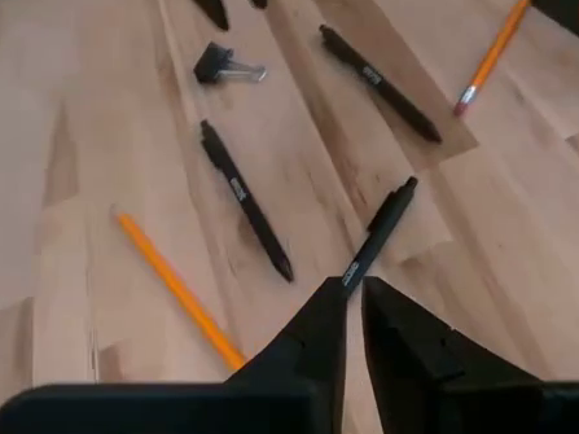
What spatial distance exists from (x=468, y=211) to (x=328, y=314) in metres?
0.179

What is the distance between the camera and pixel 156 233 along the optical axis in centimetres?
28.5

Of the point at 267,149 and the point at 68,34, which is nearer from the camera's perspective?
the point at 267,149

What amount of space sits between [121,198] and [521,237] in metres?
0.261

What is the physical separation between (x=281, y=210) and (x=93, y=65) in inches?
9.85

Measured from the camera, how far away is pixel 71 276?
287 millimetres

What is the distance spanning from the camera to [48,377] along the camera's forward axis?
0.844ft

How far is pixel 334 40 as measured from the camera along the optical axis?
0.316 metres

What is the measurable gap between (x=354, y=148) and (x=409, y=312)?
0.668 feet

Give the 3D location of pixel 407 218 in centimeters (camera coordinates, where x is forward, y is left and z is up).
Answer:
(24.1, -6.9, -0.1)

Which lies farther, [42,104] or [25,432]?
[42,104]

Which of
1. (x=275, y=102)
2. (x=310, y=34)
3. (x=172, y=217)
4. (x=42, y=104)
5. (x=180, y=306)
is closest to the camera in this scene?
(x=180, y=306)

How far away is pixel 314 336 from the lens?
0.072 m

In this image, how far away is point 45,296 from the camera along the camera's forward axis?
28.6 centimetres

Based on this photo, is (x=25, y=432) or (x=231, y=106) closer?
(x=25, y=432)

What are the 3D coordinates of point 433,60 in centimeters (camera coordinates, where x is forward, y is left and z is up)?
(29.0, -10.1, 11.0)

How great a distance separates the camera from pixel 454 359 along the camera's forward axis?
2.44 inches

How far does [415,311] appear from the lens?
0.082 meters

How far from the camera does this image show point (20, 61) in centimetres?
42.6

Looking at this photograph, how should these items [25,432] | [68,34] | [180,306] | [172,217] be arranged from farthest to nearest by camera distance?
[68,34], [172,217], [180,306], [25,432]

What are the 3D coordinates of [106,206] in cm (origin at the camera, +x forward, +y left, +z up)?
(30.8, 12.9, 0.7)

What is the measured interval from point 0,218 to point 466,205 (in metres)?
0.333

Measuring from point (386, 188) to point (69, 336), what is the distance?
215 millimetres
